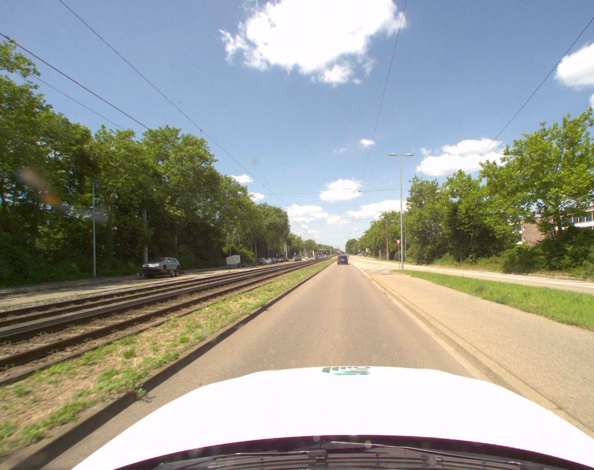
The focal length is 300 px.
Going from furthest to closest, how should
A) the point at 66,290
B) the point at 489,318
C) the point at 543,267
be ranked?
the point at 543,267
the point at 66,290
the point at 489,318

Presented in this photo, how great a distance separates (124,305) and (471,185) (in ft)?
110

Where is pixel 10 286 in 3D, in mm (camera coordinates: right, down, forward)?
(-17881, 3356, 21970)

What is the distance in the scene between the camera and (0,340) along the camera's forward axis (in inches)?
254

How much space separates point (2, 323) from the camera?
820 centimetres

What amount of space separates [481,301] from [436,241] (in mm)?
39981

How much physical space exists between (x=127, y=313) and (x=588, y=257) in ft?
87.6

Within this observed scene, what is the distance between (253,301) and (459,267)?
31.4 m

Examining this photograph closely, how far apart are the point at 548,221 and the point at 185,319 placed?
30.2m

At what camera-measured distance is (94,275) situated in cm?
2931

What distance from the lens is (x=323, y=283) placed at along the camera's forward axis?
16093 mm

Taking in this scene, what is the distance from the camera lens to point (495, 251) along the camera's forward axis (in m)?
31.1

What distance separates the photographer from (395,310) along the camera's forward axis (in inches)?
303

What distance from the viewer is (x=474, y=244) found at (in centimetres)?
3221

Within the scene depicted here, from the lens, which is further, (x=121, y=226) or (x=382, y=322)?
(x=121, y=226)

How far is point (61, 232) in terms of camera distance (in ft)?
114

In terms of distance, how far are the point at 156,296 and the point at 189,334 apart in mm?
7729

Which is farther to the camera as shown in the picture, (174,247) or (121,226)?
(174,247)

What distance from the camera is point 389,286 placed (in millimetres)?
12180

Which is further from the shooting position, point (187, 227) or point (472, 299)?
point (187, 227)

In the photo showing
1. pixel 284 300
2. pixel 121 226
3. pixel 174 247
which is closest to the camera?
pixel 284 300

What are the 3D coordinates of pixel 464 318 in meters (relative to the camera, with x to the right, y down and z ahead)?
(3.44, 1.67, 5.56)

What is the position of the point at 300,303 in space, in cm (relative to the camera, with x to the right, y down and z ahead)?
(16, 213, 940)
